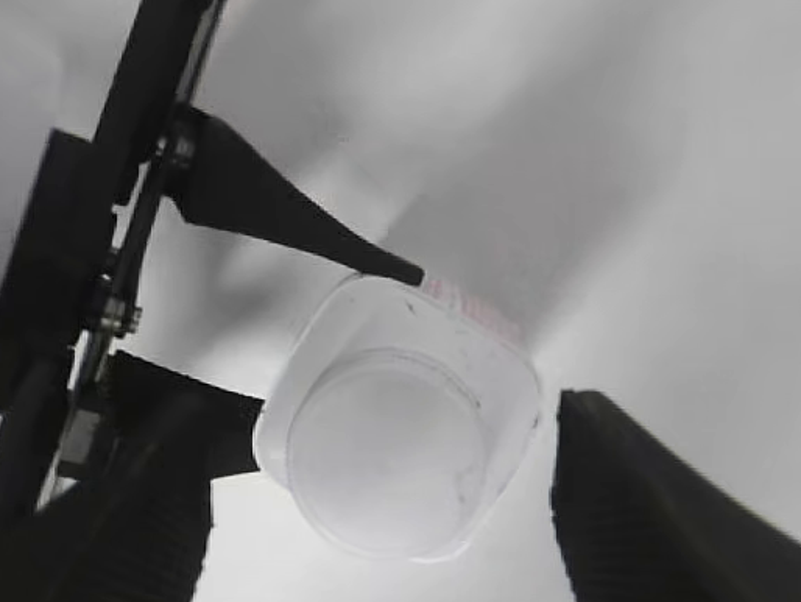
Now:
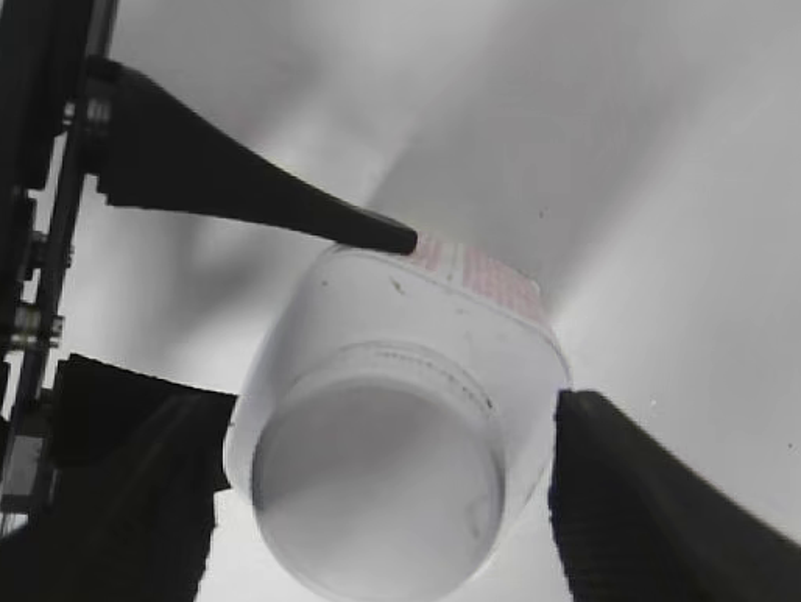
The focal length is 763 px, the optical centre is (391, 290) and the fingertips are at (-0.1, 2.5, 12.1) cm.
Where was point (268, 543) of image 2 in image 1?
[294, 495]
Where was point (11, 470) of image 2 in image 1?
[70, 439]
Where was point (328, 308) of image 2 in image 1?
[354, 319]
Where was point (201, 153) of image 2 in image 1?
[263, 186]
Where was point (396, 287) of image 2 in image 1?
[409, 308]
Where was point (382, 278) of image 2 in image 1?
[399, 300]
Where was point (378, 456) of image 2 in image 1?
[390, 433]
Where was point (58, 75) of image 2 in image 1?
[154, 115]
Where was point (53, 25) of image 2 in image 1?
[156, 76]
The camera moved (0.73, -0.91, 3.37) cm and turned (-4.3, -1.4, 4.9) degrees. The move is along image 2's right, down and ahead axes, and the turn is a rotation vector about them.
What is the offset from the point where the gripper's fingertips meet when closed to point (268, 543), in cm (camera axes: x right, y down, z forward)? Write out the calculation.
In image 1: (294, 495)
Lens distortion: small
Without the rotation = (294, 495) rotated by (4.3, 1.4, -4.9) degrees = (329, 441)
Parallax in y = 441 - 543 = -102 px
Pixels from centre = 441 - 290 = 151 px
Depth = (focal length × move down - pixels from centre × move ahead) / parallax = (763 × (-0.91) - 151 × 3.37) / (-102) = (-694.33 - 508.87) / (-102) = -1203.2 / (-102) = 11.8 cm
Right of the camera = (x - centre x) × depth / focal length = (268 - 391) × 11.8 / 763 = -1.9 cm
Down from the camera = (y - centre y) × depth / focal length = (543 - 290) × 11.8 / 763 = 3.9 cm
Offset = (right, down, depth) - fingertips = (-1.9, 3.9, 11.8) - (-0.1, 2.5, 12.1) = (-1.8, 1.4, -0.3) cm
Between the fingers? maybe
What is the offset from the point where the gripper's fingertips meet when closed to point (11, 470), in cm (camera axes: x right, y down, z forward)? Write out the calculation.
In image 1: (70, 439)
Lens distortion: small
Without the rotation = (70, 439) rotated by (4.3, 1.4, -4.9) degrees = (107, 405)
Parallax in x = 107 - 11 = 96 px
Pixels from centre = 107 - 391 = -284 px
Depth = (focal length × move right - pixels from centre × move ahead) / parallax = (763 × 0.73 - (-284) × 3.37) / 96 = (556.99 - (-957.08)) / 96 = 1514.07 / 96 = 15.8 cm
Right of the camera = (x - centre x) × depth / focal length = (11 - 391) × 15.8 / 763 = -7.9 cm
Down from the camera = (y - centre y) × depth / focal length = (470 - 290) × 15.8 / 763 = 3.7 cm
Offset = (right, down, depth) - fingertips = (-7.9, 3.7, 15.8) - (-0.1, 2.5, 12.1) = (-7.8, 1.2, 3.7) cm
Between the fingers? no
